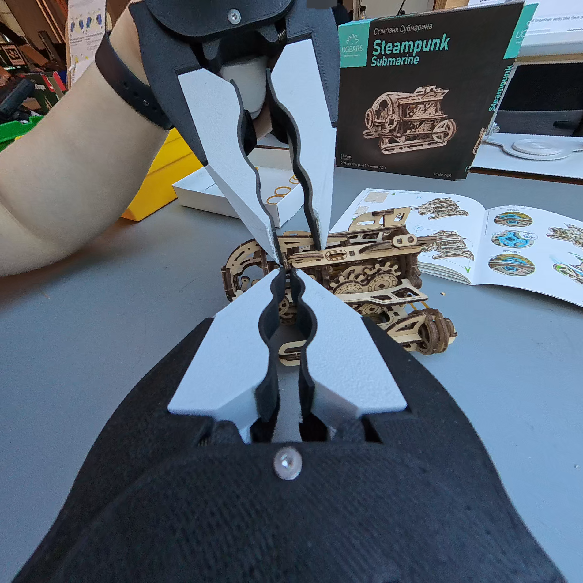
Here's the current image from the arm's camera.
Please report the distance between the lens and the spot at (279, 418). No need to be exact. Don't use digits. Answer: sixteen centimetres
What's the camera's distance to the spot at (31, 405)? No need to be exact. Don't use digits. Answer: nineteen centimetres
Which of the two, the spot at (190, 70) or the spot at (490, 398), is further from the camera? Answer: the spot at (490, 398)
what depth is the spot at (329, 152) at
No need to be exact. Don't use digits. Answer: thirteen centimetres
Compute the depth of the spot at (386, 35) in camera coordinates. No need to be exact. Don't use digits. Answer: twenty-nine centimetres
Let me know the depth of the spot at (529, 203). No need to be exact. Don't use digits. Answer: thirty centimetres
